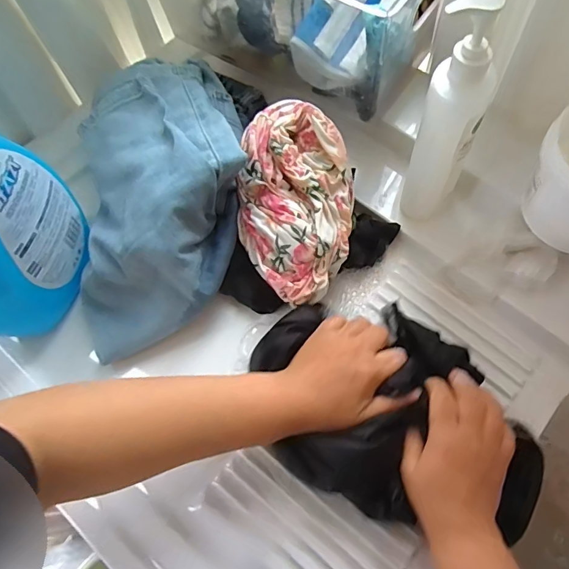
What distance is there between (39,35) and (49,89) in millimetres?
61

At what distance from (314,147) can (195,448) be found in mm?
313

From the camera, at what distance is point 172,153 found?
0.437 m

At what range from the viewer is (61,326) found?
0.505m

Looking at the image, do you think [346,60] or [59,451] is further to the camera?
[346,60]

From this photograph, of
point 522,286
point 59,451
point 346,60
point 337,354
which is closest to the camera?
point 59,451

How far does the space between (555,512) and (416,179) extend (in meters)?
0.449

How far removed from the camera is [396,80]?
1.649ft

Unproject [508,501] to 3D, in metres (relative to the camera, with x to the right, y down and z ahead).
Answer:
(0.201, 0.194, 0.365)

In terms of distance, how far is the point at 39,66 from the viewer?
569 mm

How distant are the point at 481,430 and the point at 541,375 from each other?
13.7 cm

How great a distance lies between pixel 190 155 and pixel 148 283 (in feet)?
0.424

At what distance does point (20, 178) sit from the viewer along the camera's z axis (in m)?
0.420

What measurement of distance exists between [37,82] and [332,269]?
42.9cm

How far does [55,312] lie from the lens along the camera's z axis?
503 mm

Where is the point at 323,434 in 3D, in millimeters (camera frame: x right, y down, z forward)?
(35, 132, 378)

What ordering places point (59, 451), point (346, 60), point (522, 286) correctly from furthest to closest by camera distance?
point (346, 60) > point (522, 286) > point (59, 451)

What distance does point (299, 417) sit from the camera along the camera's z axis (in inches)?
14.42

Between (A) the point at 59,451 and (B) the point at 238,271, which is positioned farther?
(B) the point at 238,271

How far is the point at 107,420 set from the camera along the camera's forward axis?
0.317 meters

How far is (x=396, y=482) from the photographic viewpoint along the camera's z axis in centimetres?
36.4

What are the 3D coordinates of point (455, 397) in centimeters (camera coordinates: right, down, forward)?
(15.0, 9.9, 36.6)

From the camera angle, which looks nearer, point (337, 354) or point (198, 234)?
point (337, 354)
